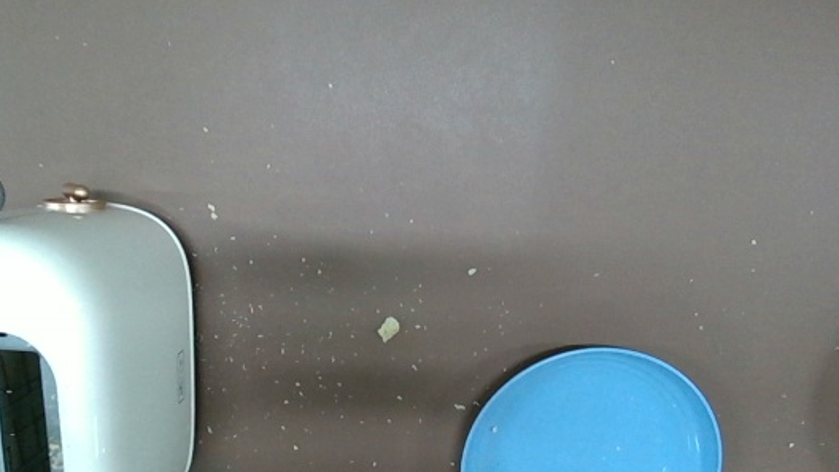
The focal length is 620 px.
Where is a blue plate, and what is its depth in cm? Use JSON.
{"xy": [591, 455], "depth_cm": 48.4}
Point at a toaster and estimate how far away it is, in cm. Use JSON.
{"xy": [62, 299], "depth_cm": 30.5}
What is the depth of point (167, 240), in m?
0.425
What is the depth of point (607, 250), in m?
0.448
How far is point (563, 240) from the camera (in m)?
0.447
